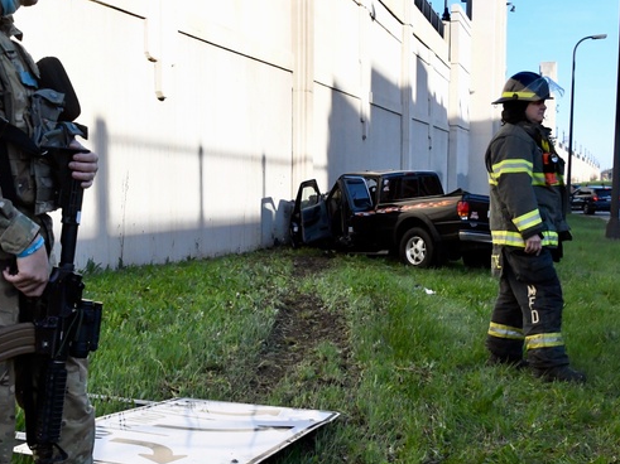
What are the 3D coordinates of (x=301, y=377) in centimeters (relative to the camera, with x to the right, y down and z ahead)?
(-6, 92, 551)

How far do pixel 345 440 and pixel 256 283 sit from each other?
6.18 metres

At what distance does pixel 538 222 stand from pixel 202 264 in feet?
24.6

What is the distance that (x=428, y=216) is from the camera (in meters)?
13.2

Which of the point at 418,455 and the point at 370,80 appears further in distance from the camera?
the point at 370,80

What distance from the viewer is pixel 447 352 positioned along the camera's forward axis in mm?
6231

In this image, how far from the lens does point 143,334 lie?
6297 millimetres

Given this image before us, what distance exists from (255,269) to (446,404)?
756cm

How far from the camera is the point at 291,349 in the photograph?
6.60m

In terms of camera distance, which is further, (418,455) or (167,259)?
(167,259)

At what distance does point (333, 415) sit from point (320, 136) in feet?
51.4

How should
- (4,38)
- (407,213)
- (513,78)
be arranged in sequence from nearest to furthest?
(4,38) → (513,78) → (407,213)

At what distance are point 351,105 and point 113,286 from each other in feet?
48.8

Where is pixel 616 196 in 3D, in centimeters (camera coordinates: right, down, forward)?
(712, -80, 2171)

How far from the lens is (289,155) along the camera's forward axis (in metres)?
18.2

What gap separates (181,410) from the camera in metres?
4.31

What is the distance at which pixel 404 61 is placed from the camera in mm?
30595

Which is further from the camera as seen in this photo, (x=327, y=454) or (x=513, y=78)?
(x=513, y=78)

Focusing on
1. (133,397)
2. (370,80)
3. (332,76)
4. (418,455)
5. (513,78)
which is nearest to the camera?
(418,455)

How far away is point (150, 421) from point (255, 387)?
1344mm

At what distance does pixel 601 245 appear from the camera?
18.7m

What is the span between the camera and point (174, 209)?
12.9m

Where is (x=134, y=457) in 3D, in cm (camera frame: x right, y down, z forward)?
(-69, 89, 338)
